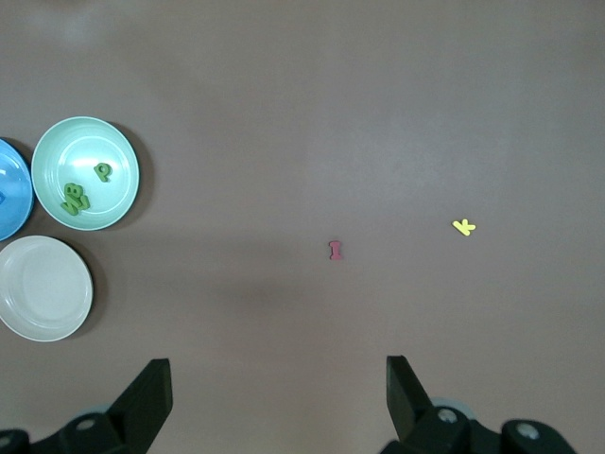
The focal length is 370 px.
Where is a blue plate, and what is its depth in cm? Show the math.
Location: (15, 179)
Endpoints: (17, 151), (17, 231)
Size in the image = 231 - 151 = 80 px
Physical size ≈ 14.3 cm
Depth = focal length · physical size / size in the image = 370 · 14.3 / 80 = 66.1 cm
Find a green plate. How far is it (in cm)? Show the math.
Location: (85, 165)
Endpoints: (85, 117), (85, 230)
Size in the image = 230 - 117 = 113 px
Physical size ≈ 19.8 cm
Depth = focal length · physical size / size in the image = 370 · 19.8 / 113 = 64.8 cm
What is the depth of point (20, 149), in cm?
67.1
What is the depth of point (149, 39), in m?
0.632
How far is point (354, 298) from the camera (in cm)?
64.6
